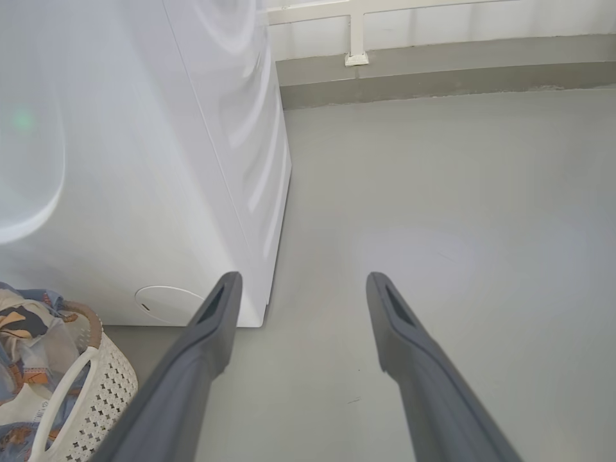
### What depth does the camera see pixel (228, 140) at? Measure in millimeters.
319 mm

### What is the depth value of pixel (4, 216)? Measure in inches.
12.3 in

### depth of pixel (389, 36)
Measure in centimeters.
91.1 cm

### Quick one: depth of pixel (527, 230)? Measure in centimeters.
50.9 cm

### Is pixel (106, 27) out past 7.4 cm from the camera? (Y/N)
Y

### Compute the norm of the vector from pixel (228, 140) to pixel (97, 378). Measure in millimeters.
286 mm

